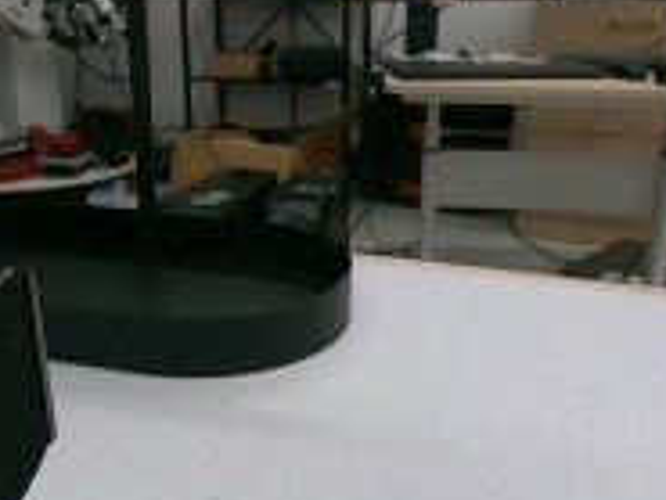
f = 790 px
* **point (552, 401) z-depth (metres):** 0.343
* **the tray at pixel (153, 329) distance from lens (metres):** 0.353
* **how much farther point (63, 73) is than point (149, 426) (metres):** 2.961
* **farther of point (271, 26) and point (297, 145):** point (271, 26)
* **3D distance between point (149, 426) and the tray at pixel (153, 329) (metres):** 0.051
